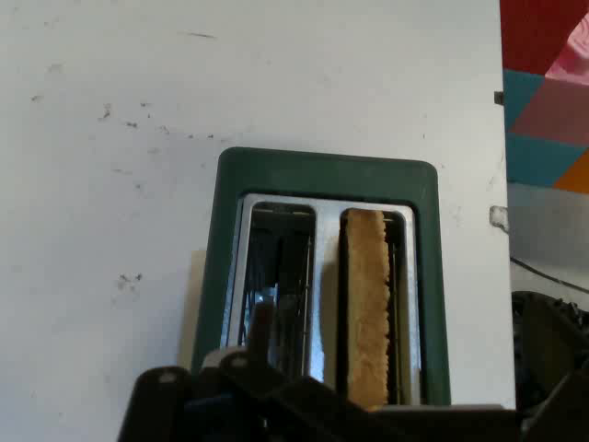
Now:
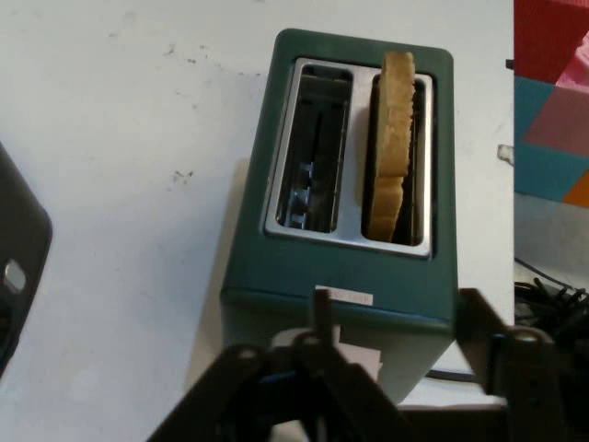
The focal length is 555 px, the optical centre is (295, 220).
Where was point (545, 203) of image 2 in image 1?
[535, 189]
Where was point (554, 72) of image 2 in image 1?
[544, 63]
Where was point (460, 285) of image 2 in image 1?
[456, 397]
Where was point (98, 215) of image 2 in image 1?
[31, 344]
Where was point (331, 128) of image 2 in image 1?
[296, 249]
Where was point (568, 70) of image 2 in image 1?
[559, 59]
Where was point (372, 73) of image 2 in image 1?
[339, 208]
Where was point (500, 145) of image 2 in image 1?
[492, 207]
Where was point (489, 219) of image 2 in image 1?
[484, 306]
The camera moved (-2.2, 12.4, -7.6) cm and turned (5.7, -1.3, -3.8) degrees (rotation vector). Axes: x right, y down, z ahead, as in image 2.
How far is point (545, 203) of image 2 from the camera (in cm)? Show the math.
In image 1: (535, 189)
Lens distortion: small
With the camera's turn undone = (535, 189) rotated by (-5.7, 1.3, 3.8) degrees = (550, 261)
Disparity in y = 261 − 203 = 58 px
Pixels from centre = 261 − 220 = 41 px
Depth = (focal length × move down − pixels from centre × move ahead) ÷ disparity = (555 × 12.4 − 41 × (-7.6)) ÷ 58 = (6882 − (-311.6)) ÷ 58 = 7193.6 ÷ 58 = 124.0 cm
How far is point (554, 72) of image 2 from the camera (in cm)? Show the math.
In image 1: (544, 63)
Lens distortion: small
With the camera's turn undone = (544, 63) rotated by (-5.7, 1.3, 3.8) degrees = (562, 137)
Disparity in y = 137 − 72 = 65 px
Pixels from centre = 137 − 220 = -83 px
Depth = (focal length × move down − pixels from centre × move ahead) ÷ disparity = (555 × 12.4 − (-83) × (-7.6)) ÷ 65 = (6882 − 630.8) ÷ 65 = 6251.2 ÷ 65 = 96.2 cm
